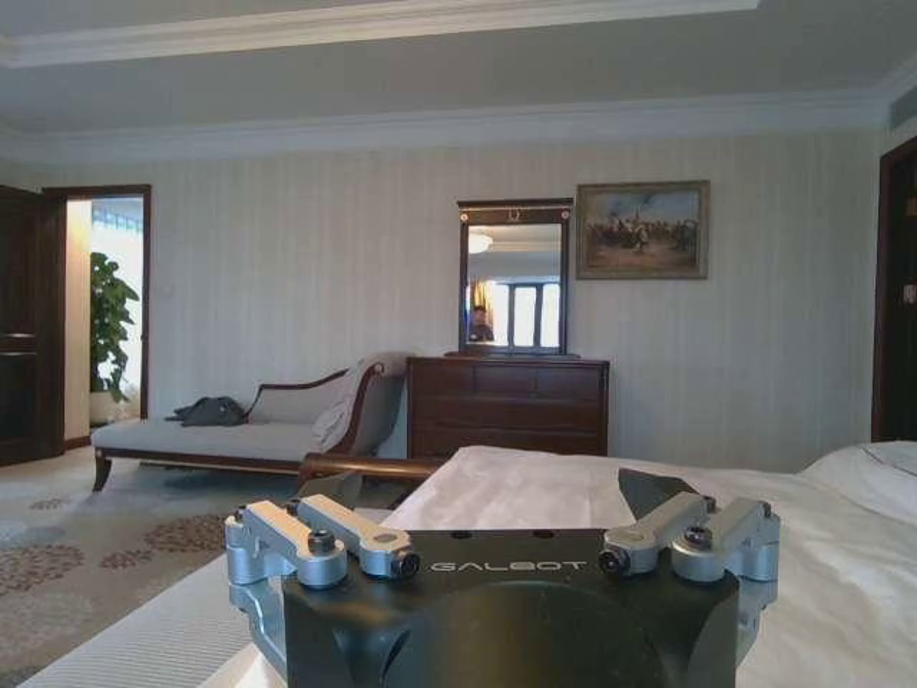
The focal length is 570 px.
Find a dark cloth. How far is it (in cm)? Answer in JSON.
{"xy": [211, 409], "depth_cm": 352.6}
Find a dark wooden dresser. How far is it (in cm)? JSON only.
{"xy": [546, 404], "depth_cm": 303.3}
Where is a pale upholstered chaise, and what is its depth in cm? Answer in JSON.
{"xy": [338, 414], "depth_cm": 306.5}
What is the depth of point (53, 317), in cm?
389.5
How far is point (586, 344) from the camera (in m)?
3.412
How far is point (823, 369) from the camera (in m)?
3.187
